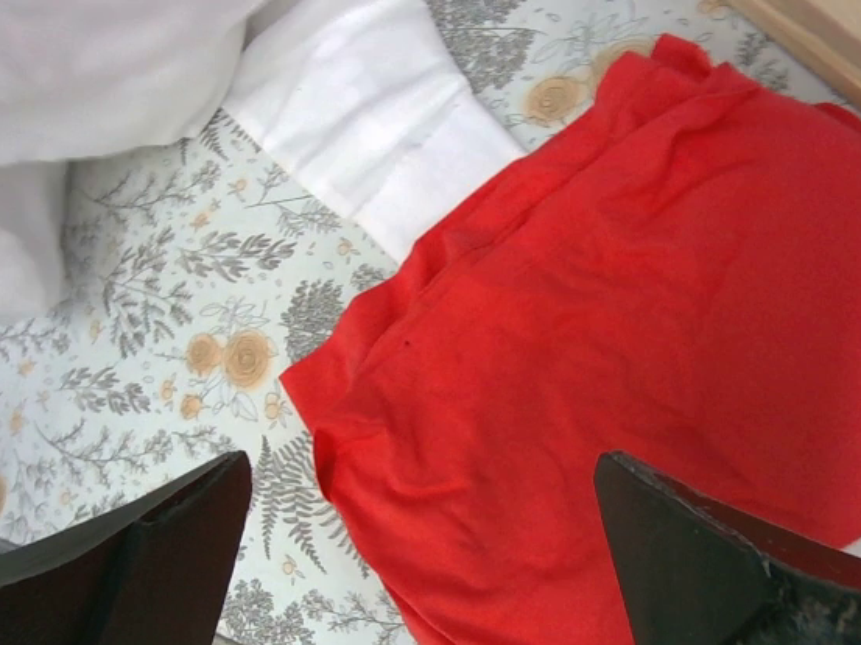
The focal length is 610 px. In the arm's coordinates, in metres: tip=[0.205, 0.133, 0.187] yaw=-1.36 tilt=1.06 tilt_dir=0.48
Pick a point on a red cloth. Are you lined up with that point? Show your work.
Red cloth: at (681, 289)
Spot straight below the gripper: (570, 457)
Gap right in the picture ≈ 0.055 m
Gap up in the picture ≈ 0.078 m
Picture right, in the arm's axes = (cos(yaw), sin(yaw)) = (cos(-1.36), sin(-1.36)) = (0.209, -0.978)
Picture up, in the arm's axes = (-sin(yaw), cos(yaw)) = (0.978, 0.209)
Move = gap right × picture right + gap up × picture up = 0.055 × (0.209, -0.978) + 0.078 × (0.978, 0.209) = (0.088, -0.037) m
Goal = tip + move = (0.205, 0.133) + (0.088, -0.037) = (0.293, 0.096) m
Length of the move = √(0.088² + (-0.037)²) = 0.095 m
Lined up (within 0.02 m)? 0.095 ≥ 0.02, so no
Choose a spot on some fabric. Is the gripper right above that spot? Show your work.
Fabric: at (349, 89)
Spot straight below the gripper: (570, 457)
Gap right in the picture ≈ -0.142 m
Gap up in the picture ≈ 0.243 m
Picture right, in the arm's axes = (cos(yaw), sin(yaw)) = (cos(-1.36), sin(-1.36)) = (0.209, -0.978)
Picture up, in the arm's axes = (-sin(yaw), cos(yaw)) = (0.978, 0.209)
Move = gap right × picture right + gap up × picture up = -0.142 × (0.209, -0.978) + 0.243 × (0.978, 0.209) = (0.208, 0.190) m
Goal = tip + move = (0.205, 0.133) + (0.208, 0.190) = (0.413, 0.323) m
Length of the move = √(0.208² + 0.190²) = 0.282 m
Lined up (within 0.02 m)? 0.282 ≥ 0.02, so no
